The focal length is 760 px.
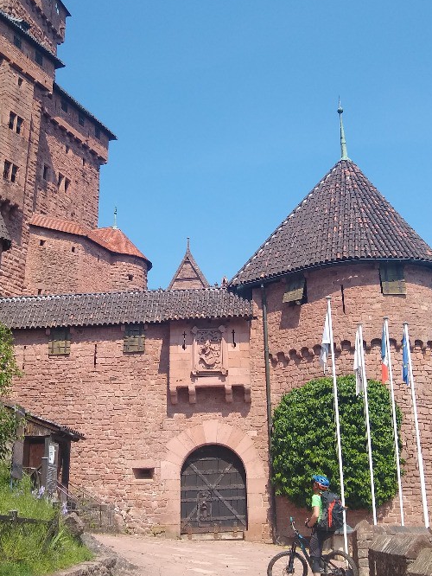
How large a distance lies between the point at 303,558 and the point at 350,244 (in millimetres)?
11457

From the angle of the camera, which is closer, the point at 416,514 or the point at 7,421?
the point at 7,421

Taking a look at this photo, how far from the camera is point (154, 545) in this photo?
61.7 ft

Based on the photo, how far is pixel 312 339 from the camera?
853 inches

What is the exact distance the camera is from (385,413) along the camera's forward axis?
20.2 metres

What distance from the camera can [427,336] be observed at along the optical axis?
21.4m

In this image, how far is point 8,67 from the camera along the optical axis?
117 ft

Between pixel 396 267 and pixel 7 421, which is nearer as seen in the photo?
pixel 7 421

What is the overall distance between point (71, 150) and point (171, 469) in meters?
26.8

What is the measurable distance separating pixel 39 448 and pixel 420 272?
11.4m

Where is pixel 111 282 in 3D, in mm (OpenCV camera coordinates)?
(-5762, -322, 42260)

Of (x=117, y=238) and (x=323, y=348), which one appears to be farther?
(x=117, y=238)

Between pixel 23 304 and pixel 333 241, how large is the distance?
33.3ft

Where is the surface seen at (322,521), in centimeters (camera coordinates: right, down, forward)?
(157, 342, 1152)

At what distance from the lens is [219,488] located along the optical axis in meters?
22.0

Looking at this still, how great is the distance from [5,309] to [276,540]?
1107 centimetres

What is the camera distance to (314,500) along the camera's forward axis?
11.5 meters

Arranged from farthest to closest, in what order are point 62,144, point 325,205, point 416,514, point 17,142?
point 62,144
point 17,142
point 325,205
point 416,514

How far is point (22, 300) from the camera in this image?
82.5 feet

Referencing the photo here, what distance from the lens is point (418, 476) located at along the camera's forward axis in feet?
65.6

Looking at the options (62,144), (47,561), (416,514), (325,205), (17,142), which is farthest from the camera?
(62,144)

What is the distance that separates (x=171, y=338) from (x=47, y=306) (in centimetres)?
447

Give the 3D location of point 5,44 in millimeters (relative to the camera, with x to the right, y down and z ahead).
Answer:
(-10077, -11636, 35739)
